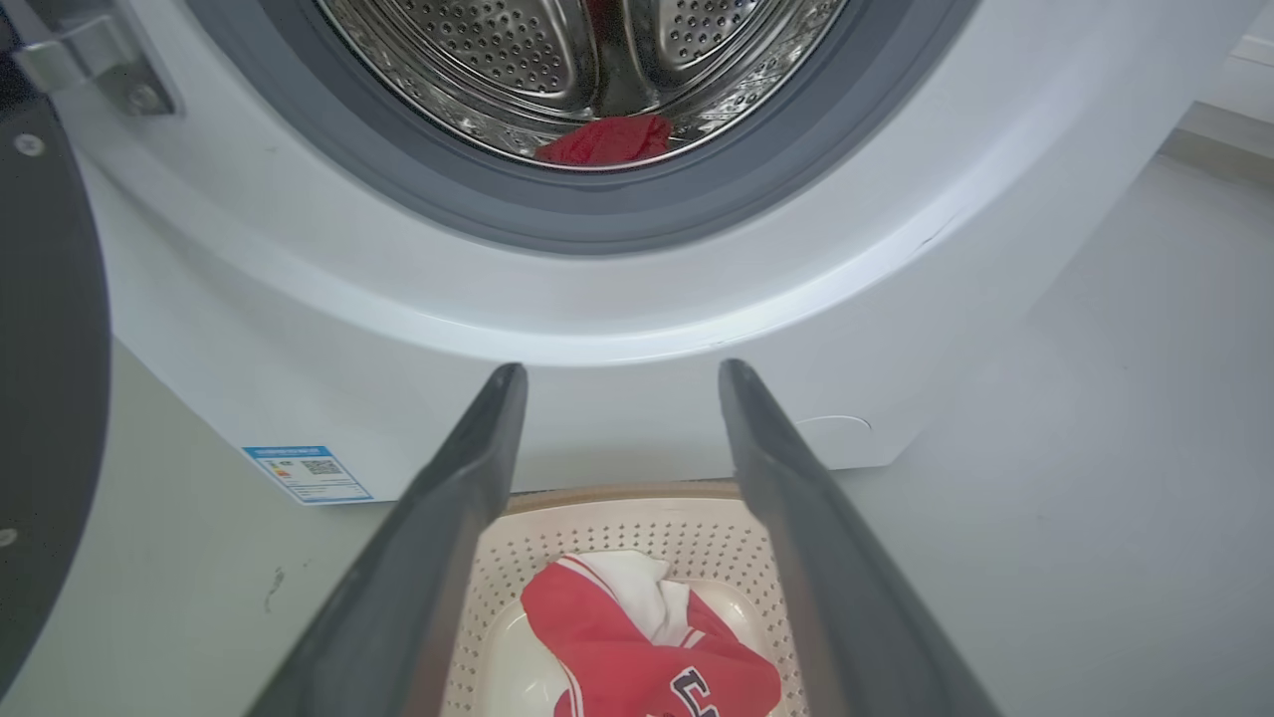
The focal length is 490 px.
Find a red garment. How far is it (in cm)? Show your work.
Position in the image: (612, 140)
Edge pixels: (538, 149), (669, 134)
Size in pixels = √((669 - 538)² + (149 - 134)²) = 132 px
Physical size ≈ 9.6 cm
Depth = focal length · physical size / size in pixels = 490 · 9.6 / 132 = 35.6 cm
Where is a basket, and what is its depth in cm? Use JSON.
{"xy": [683, 521], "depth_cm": 40.1}
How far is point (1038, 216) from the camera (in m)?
0.28
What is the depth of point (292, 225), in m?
0.27
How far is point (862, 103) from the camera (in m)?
0.24
